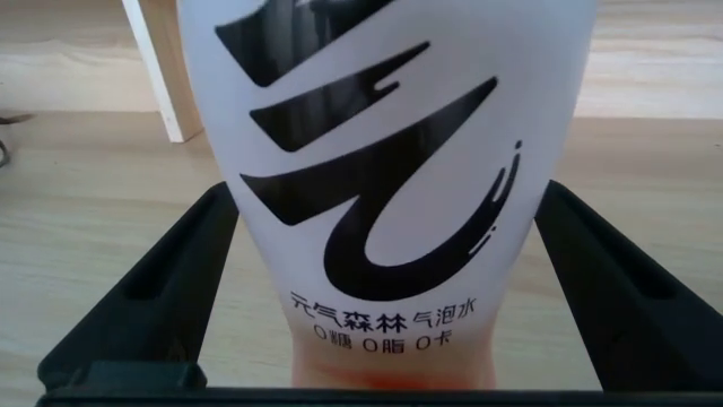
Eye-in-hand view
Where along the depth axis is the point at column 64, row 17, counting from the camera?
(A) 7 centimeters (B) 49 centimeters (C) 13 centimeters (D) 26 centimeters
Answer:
B
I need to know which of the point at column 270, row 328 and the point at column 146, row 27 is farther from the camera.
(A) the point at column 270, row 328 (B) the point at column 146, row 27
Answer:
B
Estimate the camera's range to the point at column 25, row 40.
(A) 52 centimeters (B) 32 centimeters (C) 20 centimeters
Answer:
A
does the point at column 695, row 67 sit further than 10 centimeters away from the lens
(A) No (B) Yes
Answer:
B
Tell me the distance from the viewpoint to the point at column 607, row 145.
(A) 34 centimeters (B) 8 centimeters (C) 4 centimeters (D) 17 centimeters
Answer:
A
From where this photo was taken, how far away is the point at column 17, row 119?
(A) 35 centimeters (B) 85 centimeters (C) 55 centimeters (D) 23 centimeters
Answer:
C
